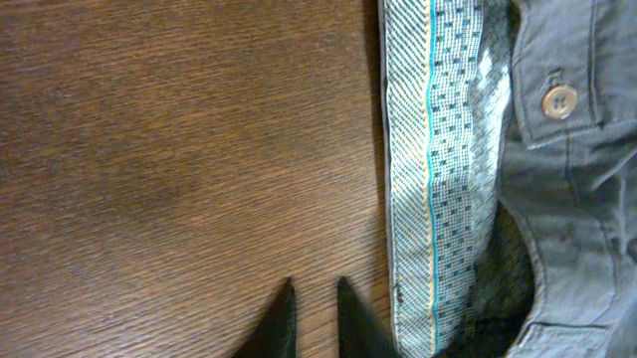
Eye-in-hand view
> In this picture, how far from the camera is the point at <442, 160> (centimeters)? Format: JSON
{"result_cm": 15.0}
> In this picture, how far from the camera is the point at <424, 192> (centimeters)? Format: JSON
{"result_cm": 15.1}
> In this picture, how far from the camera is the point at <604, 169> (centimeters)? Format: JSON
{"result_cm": 15.9}
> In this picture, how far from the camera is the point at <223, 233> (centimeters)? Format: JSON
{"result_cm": 13.0}
